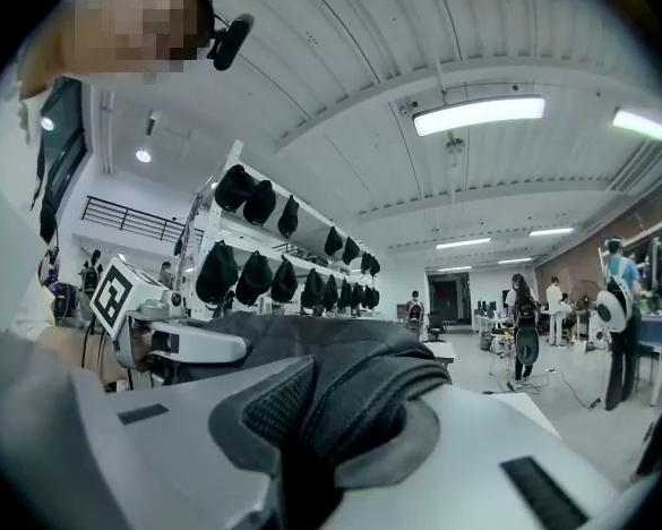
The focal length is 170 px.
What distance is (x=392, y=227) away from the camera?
3.53 m

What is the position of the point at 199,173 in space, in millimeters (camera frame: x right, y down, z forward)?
(-1761, -1249, 1833)

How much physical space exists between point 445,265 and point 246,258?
17.622ft

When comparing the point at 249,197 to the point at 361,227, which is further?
the point at 361,227

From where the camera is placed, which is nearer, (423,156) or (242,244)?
(242,244)

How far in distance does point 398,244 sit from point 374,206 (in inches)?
76.93

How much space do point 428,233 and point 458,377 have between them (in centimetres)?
306.0

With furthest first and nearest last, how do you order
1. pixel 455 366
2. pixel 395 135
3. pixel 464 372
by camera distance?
pixel 455 366 > pixel 464 372 > pixel 395 135

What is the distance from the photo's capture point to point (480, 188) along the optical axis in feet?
6.53

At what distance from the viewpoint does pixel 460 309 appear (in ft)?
14.87

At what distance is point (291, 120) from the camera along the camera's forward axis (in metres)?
1.39

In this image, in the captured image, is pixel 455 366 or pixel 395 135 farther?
pixel 455 366

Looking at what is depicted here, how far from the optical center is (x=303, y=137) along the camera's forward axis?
1.41 metres

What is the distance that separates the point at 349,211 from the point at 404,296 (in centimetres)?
294.0

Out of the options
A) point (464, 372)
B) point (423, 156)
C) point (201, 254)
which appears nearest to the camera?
point (201, 254)

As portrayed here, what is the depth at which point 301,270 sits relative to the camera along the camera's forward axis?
1153 millimetres

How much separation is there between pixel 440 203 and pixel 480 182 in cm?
68.4

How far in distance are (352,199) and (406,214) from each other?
961 millimetres

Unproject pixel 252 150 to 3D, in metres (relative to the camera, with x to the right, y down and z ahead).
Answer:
(-0.894, -1.331, 1.676)

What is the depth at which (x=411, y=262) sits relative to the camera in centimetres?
462.1

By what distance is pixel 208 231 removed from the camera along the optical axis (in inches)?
24.11

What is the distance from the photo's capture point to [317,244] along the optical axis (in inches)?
70.39

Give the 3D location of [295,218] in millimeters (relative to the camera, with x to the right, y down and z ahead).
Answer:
(-213, -286, 1010)
